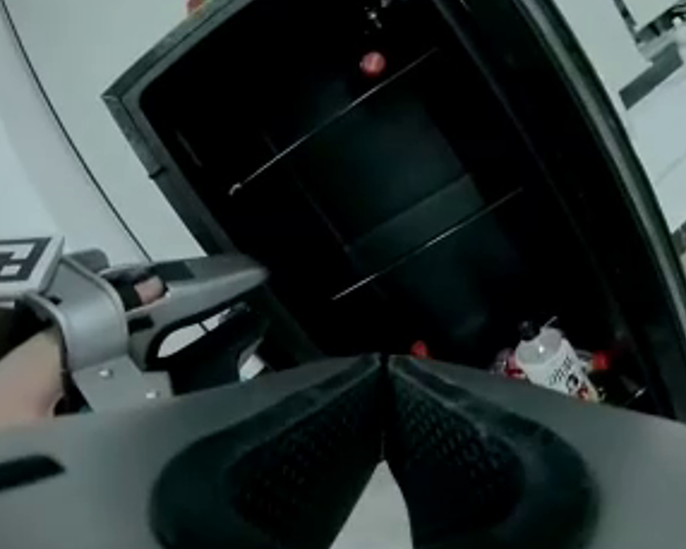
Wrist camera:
**Question:** Am I right that the spot at (x=596, y=363) is closer to the camera than the spot at (x=142, y=197), or not?
(A) Yes (B) No
**Answer:** (A)

**Question:** Am I right that the spot at (x=92, y=356) is closer to the camera than the spot at (x=133, y=75), or not?
(A) No (B) Yes
**Answer:** (B)

**Question:** Am I right that the spot at (x=437, y=178) is closer to the camera than the spot at (x=145, y=87), or not?
(A) Yes (B) No
**Answer:** (B)

**Question:** Estimate depth: the spot at (x=675, y=75).
(A) 83.3 cm (B) 56.1 cm (C) 25.5 cm (D) 37.8 cm
**Answer:** (A)

**Question:** How far do you reckon the spot at (x=133, y=75) is from the spot at (x=437, y=178)?
(A) 51.3 cm (B) 23.7 cm (C) 11.0 cm (D) 5.1 cm
**Answer:** (A)

